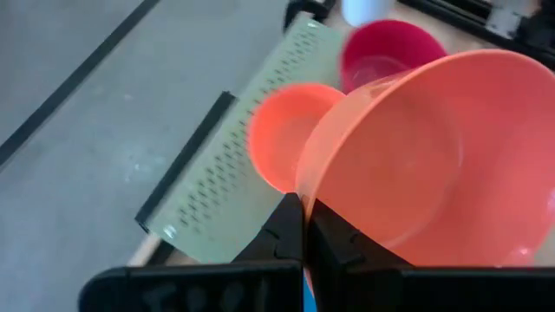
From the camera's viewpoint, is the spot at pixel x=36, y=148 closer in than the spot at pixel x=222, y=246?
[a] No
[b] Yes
[a]
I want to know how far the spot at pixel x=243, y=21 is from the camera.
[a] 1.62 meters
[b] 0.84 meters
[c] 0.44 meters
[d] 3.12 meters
[a]
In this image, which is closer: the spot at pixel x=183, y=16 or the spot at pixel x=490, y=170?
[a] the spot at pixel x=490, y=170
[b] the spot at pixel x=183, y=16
[a]
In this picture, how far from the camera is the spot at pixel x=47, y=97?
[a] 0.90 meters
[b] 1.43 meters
[b]
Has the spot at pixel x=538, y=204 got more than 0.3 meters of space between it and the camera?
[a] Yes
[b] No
[b]
